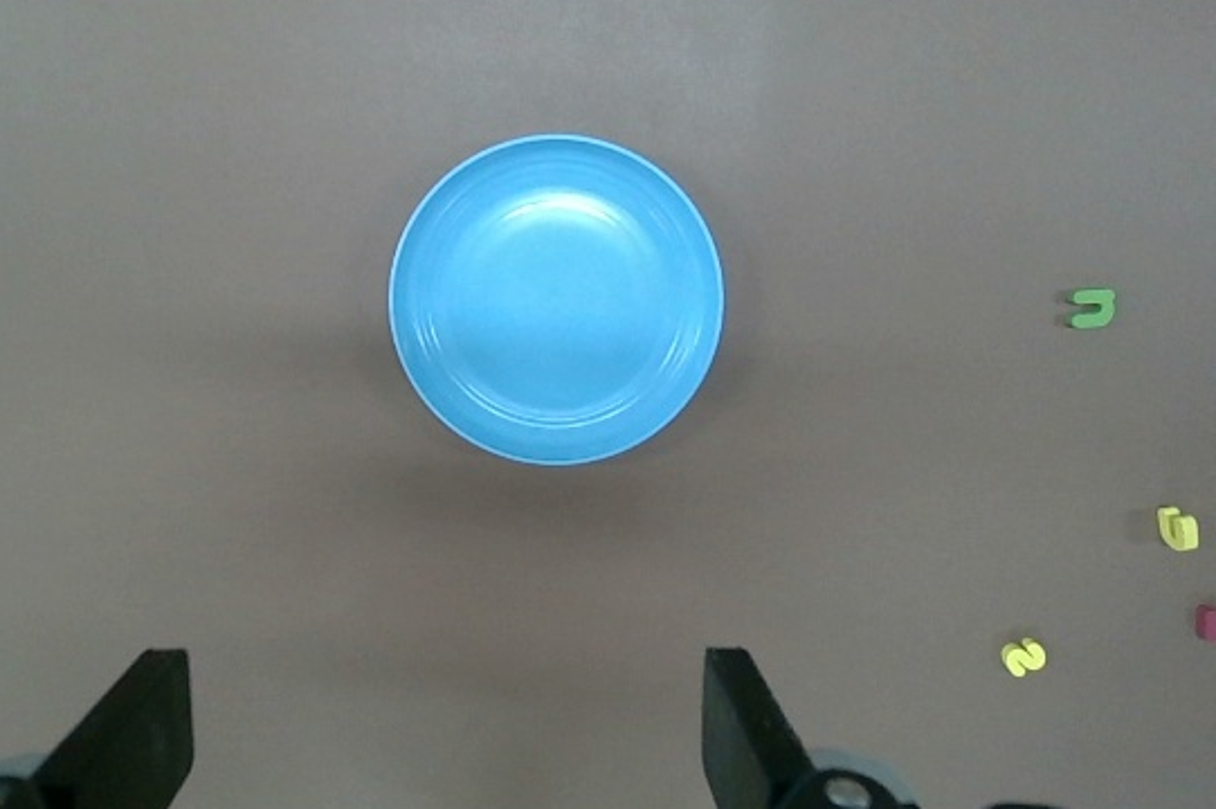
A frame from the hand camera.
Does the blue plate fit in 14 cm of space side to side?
no
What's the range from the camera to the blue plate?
about 53.2 cm
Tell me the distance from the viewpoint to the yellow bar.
about 53.7 cm
